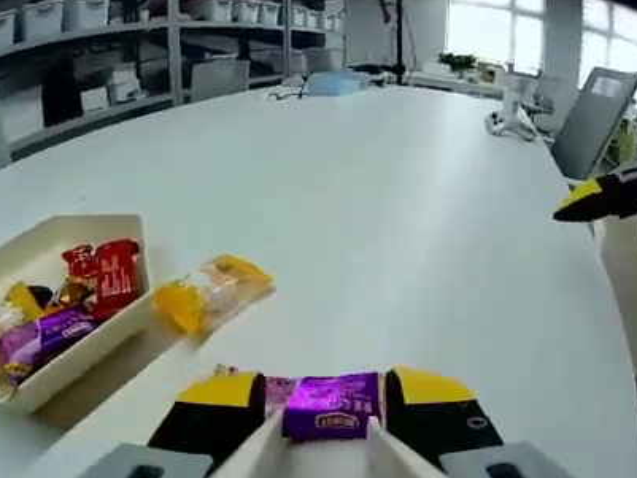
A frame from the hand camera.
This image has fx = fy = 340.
How far does the camera sit from the purple packet at column 331, row 405 in cm? Reply in plain English.
=> The purple packet at column 331, row 405 sits about 13.1 cm away.
Tell me if the spot at column 532, row 216 is nearer to the camera than 15 cm. (Y/N)
=> N
How far is the spot at column 445, row 23 from me, looking through this camera in cm? Reply in plain English.
=> 416.6 cm, roughly.
Tell me the distance between the purple packet at column 331, row 405 and the spot at column 532, row 216. (in cm) Reply in plain English.
=> Approximately 31.2 cm.
Figure out whether the spot at column 483, row 59 or the spot at column 310, row 199 is nearer the camera. Reply in plain English.
=> The spot at column 310, row 199 is closest.
Tell me the distance from the viewpoint to the spot at column 96, row 362. (in cm) Reply in plain English.
=> The depth is 15.8 cm.
